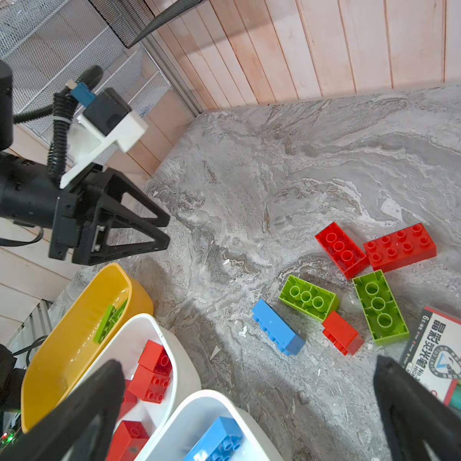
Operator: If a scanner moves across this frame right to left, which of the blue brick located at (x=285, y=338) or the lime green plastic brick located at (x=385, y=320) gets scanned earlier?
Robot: The lime green plastic brick
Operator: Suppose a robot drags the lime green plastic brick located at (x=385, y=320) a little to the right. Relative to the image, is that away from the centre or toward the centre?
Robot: Away from the centre
